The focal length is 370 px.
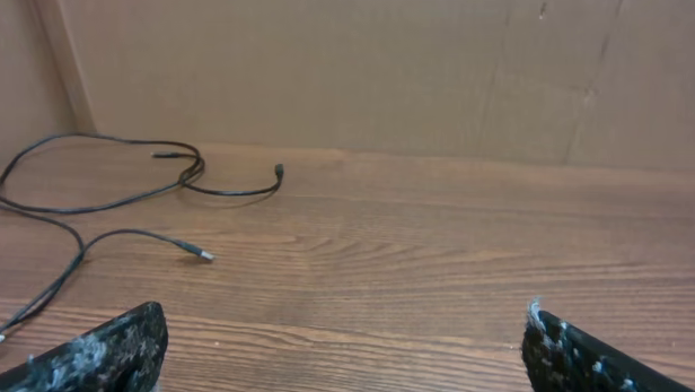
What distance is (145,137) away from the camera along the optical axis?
25.81 inches

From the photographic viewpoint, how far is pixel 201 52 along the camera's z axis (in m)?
0.57

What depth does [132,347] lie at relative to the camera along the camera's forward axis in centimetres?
8.1

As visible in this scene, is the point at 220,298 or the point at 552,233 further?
the point at 552,233

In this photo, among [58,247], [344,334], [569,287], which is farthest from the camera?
[58,247]

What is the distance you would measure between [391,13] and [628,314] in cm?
45.9

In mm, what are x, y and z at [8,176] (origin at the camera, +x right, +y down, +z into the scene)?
(-477, -27, 516)

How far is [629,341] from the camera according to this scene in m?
0.29

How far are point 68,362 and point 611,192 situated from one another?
622 millimetres

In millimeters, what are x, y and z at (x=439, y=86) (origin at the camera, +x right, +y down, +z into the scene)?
(143, -170, 567)

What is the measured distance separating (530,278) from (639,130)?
15.71 inches

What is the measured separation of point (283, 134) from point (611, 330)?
513 mm

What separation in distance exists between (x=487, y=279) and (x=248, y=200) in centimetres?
29.9

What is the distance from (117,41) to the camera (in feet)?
1.90

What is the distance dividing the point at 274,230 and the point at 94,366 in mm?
353

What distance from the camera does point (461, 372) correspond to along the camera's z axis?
0.27m

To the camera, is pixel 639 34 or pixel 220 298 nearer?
pixel 220 298

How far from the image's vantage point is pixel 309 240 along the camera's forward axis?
405 mm

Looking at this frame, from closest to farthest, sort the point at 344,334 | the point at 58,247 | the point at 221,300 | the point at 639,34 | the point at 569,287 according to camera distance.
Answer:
the point at 344,334 → the point at 221,300 → the point at 569,287 → the point at 58,247 → the point at 639,34

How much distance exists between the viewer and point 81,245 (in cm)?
38.4

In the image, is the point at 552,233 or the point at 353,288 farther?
the point at 552,233

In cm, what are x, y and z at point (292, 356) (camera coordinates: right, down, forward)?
(-4.2, 12.2, 27.9)

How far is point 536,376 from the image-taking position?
90mm
